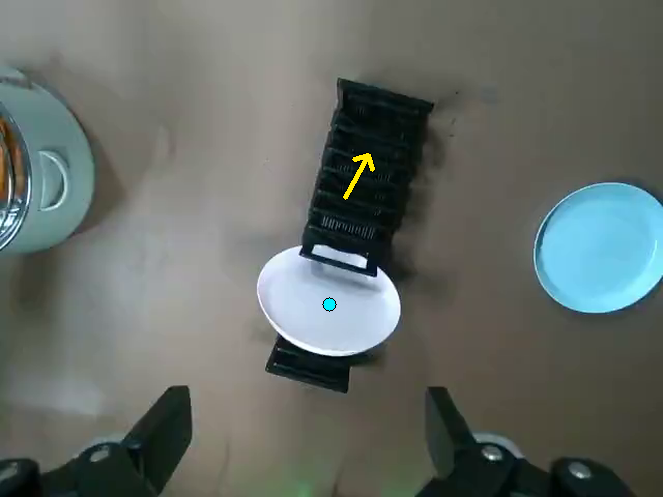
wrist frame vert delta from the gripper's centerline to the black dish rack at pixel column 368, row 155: Up 13.5 centimeters.
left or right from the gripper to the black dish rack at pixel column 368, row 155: Right.
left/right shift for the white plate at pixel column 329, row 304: Right 0.3 centimeters.
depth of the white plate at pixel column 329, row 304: 53.0 centimeters.
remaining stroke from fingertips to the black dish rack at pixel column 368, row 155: 39.1 centimeters.
